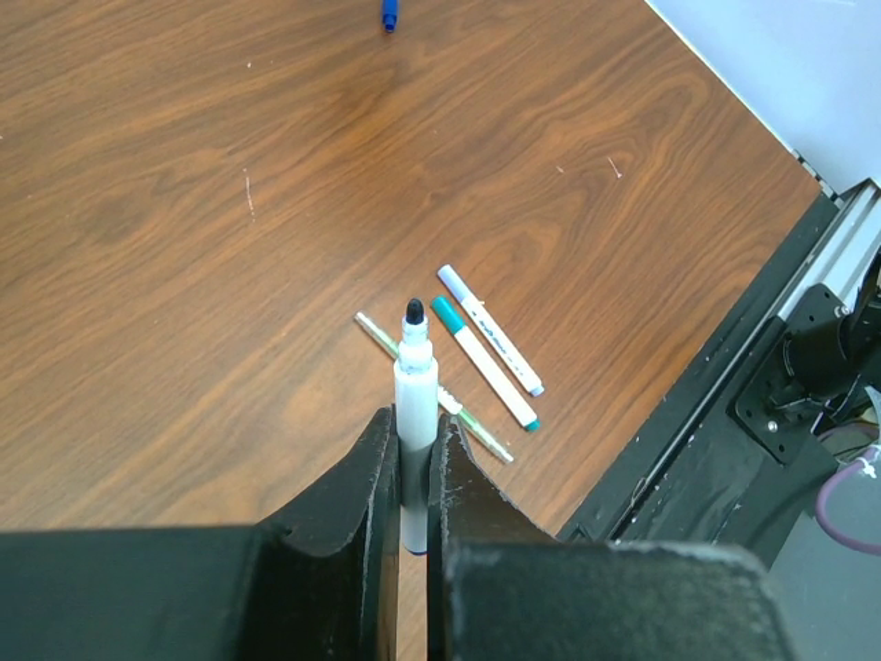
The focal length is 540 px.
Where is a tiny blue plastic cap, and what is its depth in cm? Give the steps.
Position in the image: (442, 306)
Opposite edges: (436, 297), (459, 330)
Span in the image = √((459 - 436)² + (330 - 297)²) = 40 px
Actual span ≈ 3.0 cm
Depth = focal length × actual span / span in the image = 540 × 3.0 / 40 = 40.5 cm
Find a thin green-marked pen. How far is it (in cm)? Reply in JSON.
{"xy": [365, 322], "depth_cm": 38.9}
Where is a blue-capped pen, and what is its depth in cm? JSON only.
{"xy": [387, 21], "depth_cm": 48.1}
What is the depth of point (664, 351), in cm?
46.7
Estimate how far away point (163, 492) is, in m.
0.320
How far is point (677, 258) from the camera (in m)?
0.508
